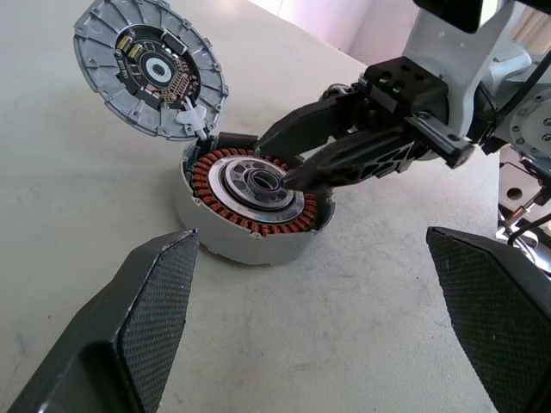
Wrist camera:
What is the depth value of pixel [491, 307], in cm? -> 7.2
What depth does the camera see pixel [275, 314] at, in cm? -> 16.7
How much distance separates the camera from pixel [281, 342], in cm? -> 15.7
How big is the depth gap between pixel [490, 190] and pixel [328, 395], in cm? -> 23.3
Verify: pixel [268, 157] has smaller depth from the camera than pixel [67, 266]. -> nope
